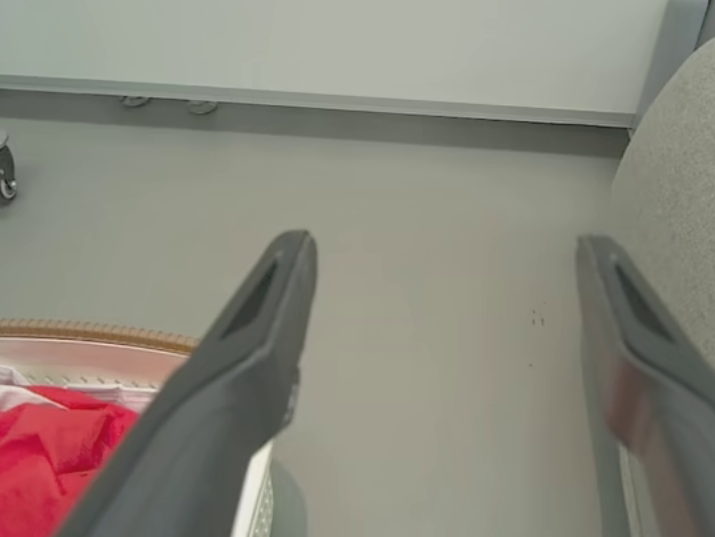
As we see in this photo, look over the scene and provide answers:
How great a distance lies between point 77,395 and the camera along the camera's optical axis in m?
0.48

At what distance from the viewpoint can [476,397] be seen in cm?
57.8

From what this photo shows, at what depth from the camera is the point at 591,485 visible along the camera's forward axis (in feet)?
1.71

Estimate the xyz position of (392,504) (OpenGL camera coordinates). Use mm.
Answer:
(29, -180, -523)

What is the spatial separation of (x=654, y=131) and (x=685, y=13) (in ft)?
0.96

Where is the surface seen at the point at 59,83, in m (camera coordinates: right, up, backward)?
(-0.360, 0.226, -0.808)

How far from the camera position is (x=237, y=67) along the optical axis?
2.459ft

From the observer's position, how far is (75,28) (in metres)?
0.74

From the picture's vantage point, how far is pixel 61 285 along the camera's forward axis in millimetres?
690

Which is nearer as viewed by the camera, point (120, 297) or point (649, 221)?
point (649, 221)

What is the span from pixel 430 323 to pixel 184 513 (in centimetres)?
57.1

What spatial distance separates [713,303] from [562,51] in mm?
452

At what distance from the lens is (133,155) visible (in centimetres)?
82.4

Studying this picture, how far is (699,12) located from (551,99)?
178 mm

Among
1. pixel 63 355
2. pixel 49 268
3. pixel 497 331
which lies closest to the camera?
pixel 63 355

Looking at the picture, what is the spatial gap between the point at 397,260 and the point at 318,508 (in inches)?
10.21

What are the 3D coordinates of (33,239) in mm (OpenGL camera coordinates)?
(-345, 33, -736)

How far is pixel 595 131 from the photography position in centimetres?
81.9

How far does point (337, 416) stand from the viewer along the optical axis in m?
0.57

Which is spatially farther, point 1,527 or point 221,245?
point 221,245

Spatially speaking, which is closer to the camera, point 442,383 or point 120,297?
point 442,383

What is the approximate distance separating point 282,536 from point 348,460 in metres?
0.07

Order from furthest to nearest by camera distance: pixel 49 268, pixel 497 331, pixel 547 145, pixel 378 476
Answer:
pixel 547 145
pixel 49 268
pixel 497 331
pixel 378 476
